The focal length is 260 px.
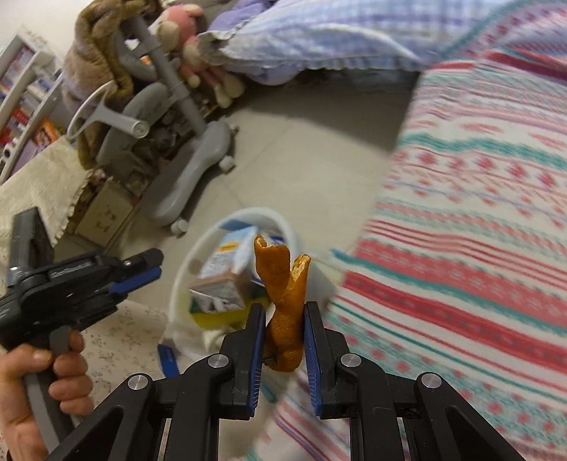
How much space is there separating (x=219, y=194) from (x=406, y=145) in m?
0.90

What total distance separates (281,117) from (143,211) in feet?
2.57

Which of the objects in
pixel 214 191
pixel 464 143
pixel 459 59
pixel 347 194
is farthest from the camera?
pixel 214 191

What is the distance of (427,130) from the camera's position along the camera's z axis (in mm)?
215

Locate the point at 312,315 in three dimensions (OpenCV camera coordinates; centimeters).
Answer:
(1.0, 2.7, 9.2)

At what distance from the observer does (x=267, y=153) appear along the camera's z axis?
3.342ft

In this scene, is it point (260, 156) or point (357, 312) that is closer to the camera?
point (357, 312)

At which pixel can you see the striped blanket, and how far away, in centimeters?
(471, 220), 15.4 centimeters

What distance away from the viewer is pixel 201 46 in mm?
1022

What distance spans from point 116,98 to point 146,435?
39.73 inches

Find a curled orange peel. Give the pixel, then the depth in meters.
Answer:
[285, 294], 0.096 meters

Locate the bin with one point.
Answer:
(184,270)

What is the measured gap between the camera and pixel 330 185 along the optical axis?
759 mm

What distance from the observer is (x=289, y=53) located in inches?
26.39

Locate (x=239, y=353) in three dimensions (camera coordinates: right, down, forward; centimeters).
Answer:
(-1.3, 3.2, 7.1)

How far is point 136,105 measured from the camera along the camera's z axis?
75.1 cm

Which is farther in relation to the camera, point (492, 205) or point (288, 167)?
point (288, 167)

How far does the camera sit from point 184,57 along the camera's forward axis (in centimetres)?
112.7

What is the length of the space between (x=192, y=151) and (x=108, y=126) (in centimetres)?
44.5

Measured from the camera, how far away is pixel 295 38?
23.54 inches
